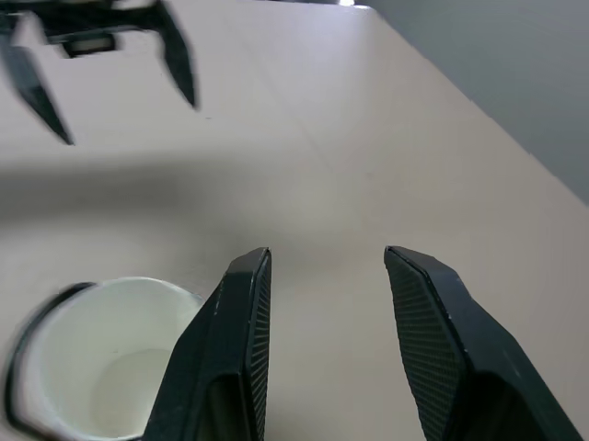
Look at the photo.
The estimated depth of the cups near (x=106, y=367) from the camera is 0.251 m.
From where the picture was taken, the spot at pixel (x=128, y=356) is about 0.261 m away.
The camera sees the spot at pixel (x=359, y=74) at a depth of 0.634 m.
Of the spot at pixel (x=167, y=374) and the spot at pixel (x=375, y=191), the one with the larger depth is the spot at pixel (x=375, y=191).
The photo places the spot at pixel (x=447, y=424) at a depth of 0.064 m.
